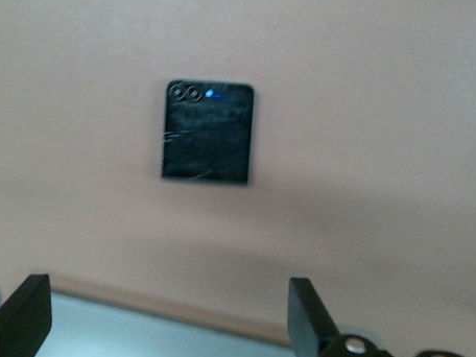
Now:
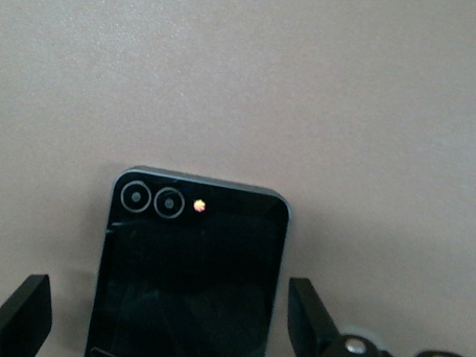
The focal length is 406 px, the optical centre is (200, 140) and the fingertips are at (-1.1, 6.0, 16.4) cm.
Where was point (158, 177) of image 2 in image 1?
[188, 81]
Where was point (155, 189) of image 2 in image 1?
[186, 87]
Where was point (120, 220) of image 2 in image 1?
[170, 104]
